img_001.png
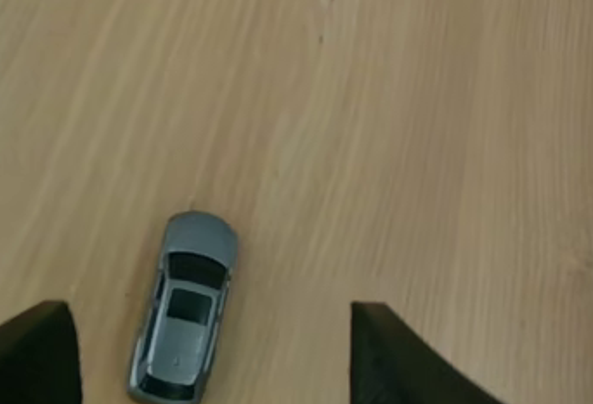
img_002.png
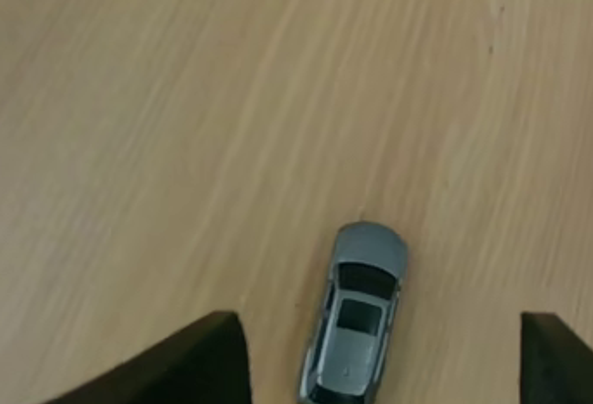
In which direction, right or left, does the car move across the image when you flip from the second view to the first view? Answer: Left.
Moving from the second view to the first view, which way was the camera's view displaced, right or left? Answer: Right.
